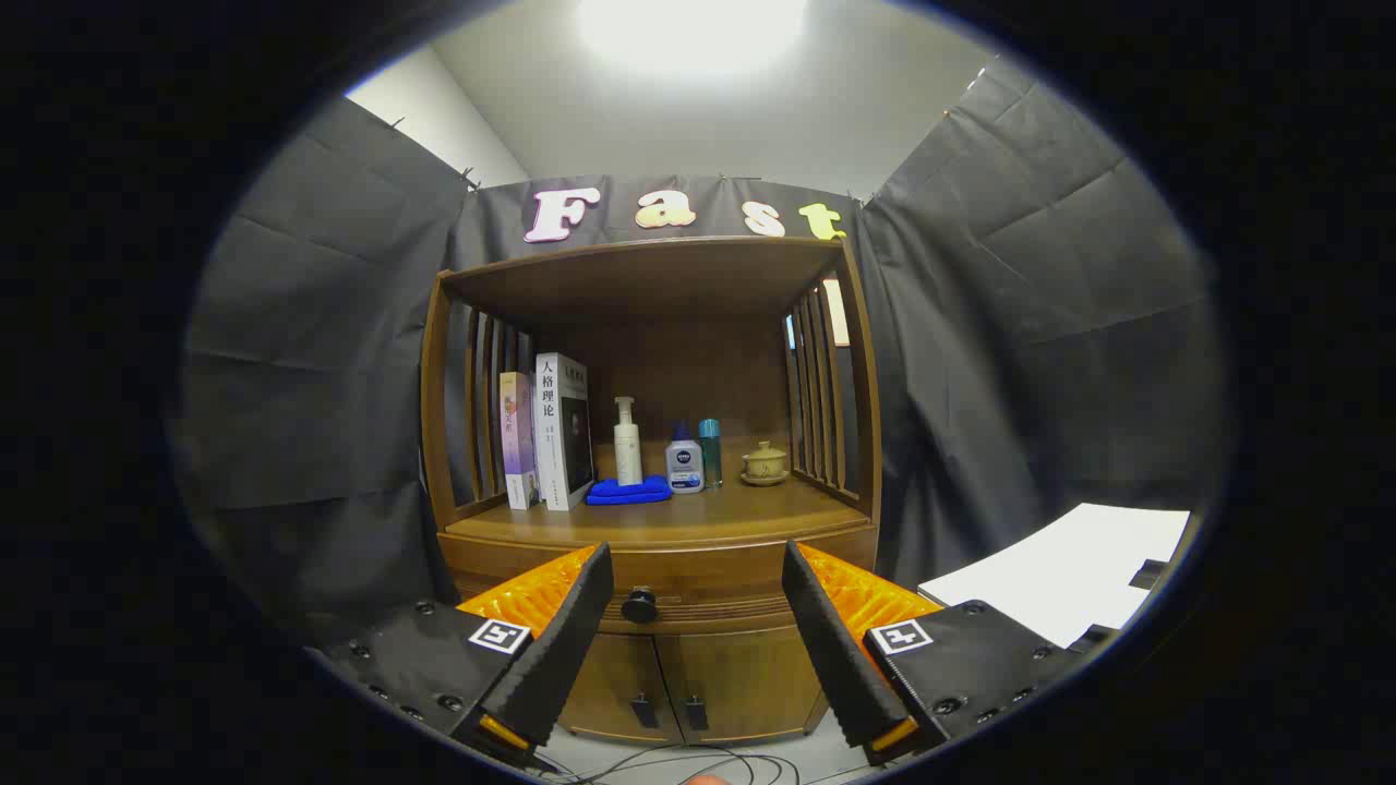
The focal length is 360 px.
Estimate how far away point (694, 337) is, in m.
0.718
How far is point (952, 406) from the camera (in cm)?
88.6
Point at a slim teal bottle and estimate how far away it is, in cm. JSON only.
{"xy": [710, 434], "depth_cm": 60.7}
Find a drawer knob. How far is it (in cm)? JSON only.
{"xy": [637, 608], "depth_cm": 30.6}
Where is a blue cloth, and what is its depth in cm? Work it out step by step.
Position in the image: (651, 492)
Edges: (587, 493), (669, 487)
Span in the image = √((669 − 587)² + (493 − 487)²) = 82 px
True span ≈ 13.0 cm
Distance = focal length × true span ÷ span in the image = 360 × 13.0 ÷ 82 = 57.1 cm
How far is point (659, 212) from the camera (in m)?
1.228
